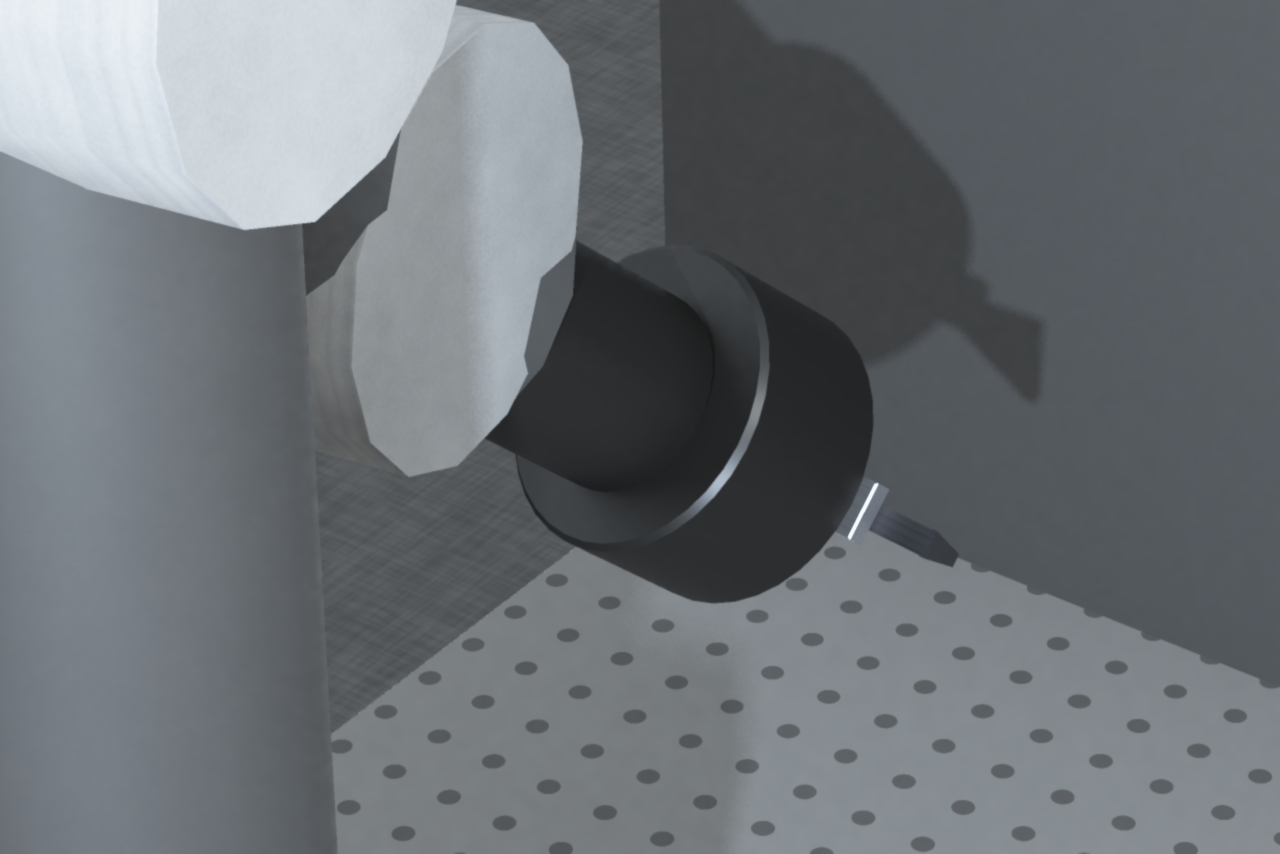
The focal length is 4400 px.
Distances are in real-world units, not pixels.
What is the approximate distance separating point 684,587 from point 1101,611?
27.4 centimetres

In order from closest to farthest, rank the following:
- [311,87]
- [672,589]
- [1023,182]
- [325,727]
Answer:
[311,87]
[325,727]
[672,589]
[1023,182]

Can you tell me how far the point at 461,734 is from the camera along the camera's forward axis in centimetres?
135.4

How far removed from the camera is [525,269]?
104.8 centimetres

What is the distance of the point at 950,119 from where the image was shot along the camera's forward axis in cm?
134.0

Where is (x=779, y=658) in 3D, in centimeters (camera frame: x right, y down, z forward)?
(4.4, 7.3, 138.3)

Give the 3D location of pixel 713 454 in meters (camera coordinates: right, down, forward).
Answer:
(0.019, 0.007, 1.123)

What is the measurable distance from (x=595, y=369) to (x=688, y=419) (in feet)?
0.12

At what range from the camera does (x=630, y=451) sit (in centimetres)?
111.8

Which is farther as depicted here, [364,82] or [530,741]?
[530,741]

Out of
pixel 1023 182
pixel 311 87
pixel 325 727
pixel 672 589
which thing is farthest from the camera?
pixel 1023 182

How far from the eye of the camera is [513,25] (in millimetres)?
1011

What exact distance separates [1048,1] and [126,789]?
0.55 m

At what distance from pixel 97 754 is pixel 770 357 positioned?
13.36 inches

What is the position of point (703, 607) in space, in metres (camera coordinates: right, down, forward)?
(0.020, 0.058, 1.406)

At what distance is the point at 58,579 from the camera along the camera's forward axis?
0.80 meters

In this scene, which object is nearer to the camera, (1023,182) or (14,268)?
(14,268)

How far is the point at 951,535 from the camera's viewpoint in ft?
4.67

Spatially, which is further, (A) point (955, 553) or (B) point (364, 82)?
(A) point (955, 553)

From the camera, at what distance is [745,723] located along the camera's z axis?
1.35 metres

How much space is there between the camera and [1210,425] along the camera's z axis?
4.370ft

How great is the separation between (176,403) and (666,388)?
33.8cm
